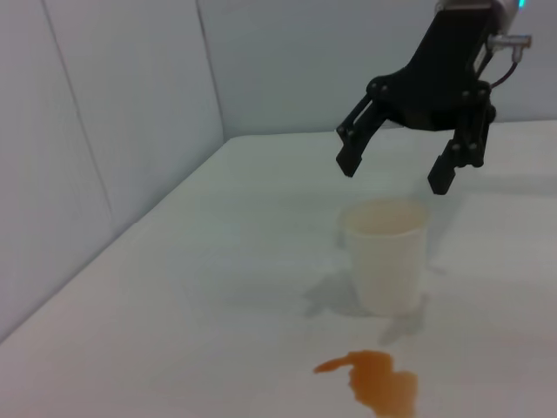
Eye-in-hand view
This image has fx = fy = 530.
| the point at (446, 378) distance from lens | 371 millimeters |
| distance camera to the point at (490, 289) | 459 millimeters |
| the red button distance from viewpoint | red button not visible |
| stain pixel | (376, 383) |
